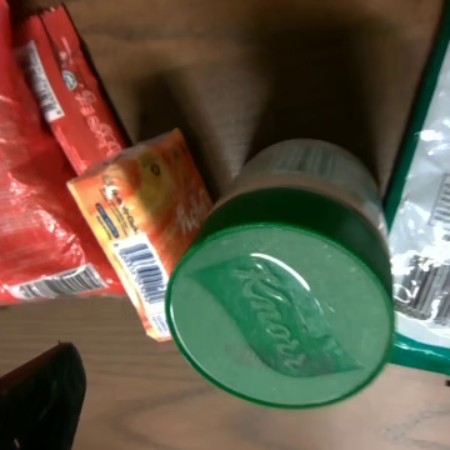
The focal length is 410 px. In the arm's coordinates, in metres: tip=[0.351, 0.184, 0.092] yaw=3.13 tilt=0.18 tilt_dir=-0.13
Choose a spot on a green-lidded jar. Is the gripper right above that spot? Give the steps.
Green-lidded jar: at (279, 299)
Where the gripper would land: (289, 321)
Error right in the image ~ -0.003 m
Error up in the image ~ 0.007 m
Image right, in the arm's axes = (cos(yaw), sin(yaw)) = (cos(3.13), sin(3.13)) = (-1.000, 0.012)
Image up, in the arm's axes = (-sin(yaw), cos(yaw)) = (-0.012, -1.000)
Move = error right * image right + error up * image up = -0.003 * (-1.000, 0.012) + 0.007 * (-0.012, -1.000) = (0.003, -0.007) m
New position = tip + move = (0.351, 0.184) + (0.003, -0.007) = (0.354, 0.177) m
Length of the move = sqrt(0.003**2 + (-0.007)**2) = 0.008 m
Lined up (within 0.02 m)? 0.008 < 0.02, so yes
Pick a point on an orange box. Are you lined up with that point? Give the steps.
Orange box: at (140, 195)
Where the gripper would land: (289, 321)
Error right in the image ~ -0.060 m
Error up in the image ~ 0.021 m
Image right, in the arm's axes = (cos(yaw), sin(yaw)) = (cos(3.13), sin(3.13)) = (-1.000, 0.012)
Image up, in the arm's axes = (-sin(yaw), cos(yaw)) = (-0.012, -1.000)
Move = error right * image right + error up * image up = -0.060 * (-1.000, 0.012) + 0.021 * (-0.012, -1.000) = (0.060, -0.022) m
New position = tip + move = (0.351, 0.184) + (0.060, -0.022) = (0.411, 0.162) m
Length of the move = sqrt(0.060**2 + (-0.022)**2) = 0.064 m
Lined up (within 0.02 m)? 0.064 >= 0.02, so no
